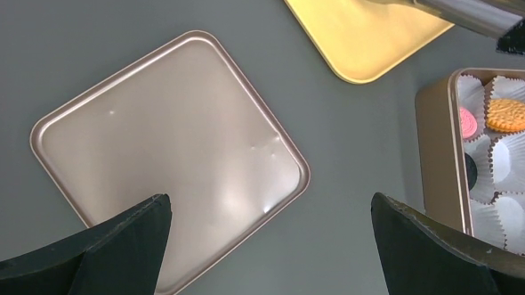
Seen from the wrist camera, if the gripper carried a box over to the paper cup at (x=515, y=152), which way would the gripper move, right or left?
=> Right.
Quick one, camera's view: which side of the paper cup is closer to the gripper, left or right?
=> Left.
Which side of the orange cookie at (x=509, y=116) do I nudge, right or left, so it ends up farther from the middle of the image?
=> Left.
If you covered the left half of this photo with your hand, would most of the orange cookie still be visible?
=> Yes.
